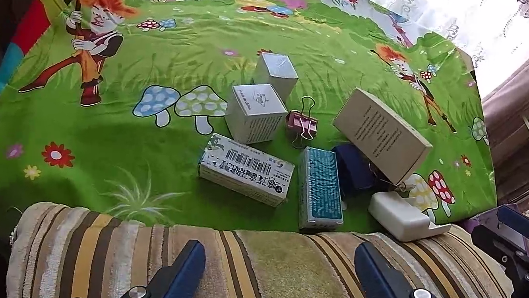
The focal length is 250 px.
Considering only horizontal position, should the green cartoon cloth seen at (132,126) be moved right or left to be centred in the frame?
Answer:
Right
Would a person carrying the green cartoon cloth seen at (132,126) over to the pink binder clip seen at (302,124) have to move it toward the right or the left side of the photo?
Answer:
Right
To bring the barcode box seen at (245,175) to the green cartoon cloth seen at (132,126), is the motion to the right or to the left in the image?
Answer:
Left
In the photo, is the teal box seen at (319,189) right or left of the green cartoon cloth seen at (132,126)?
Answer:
Right
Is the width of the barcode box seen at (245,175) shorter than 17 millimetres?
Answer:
No
